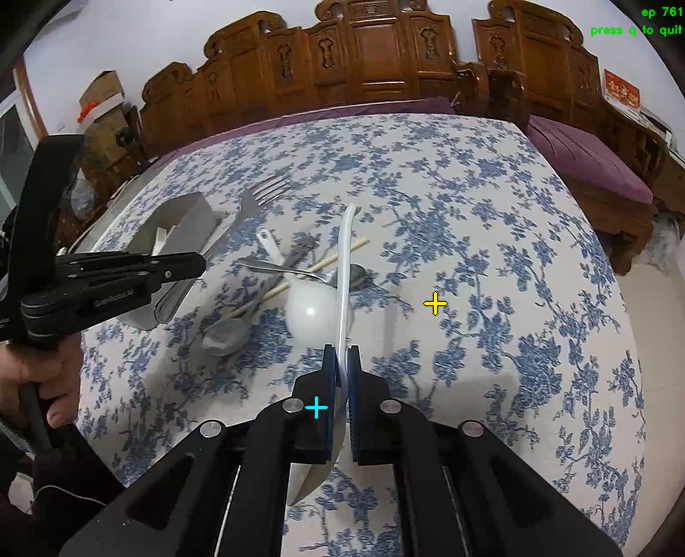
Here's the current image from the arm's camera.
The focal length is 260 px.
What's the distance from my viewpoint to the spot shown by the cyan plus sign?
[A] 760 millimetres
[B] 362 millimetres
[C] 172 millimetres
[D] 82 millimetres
[D] 82 millimetres
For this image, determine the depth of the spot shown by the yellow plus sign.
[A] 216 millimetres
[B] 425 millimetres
[A] 216 millimetres
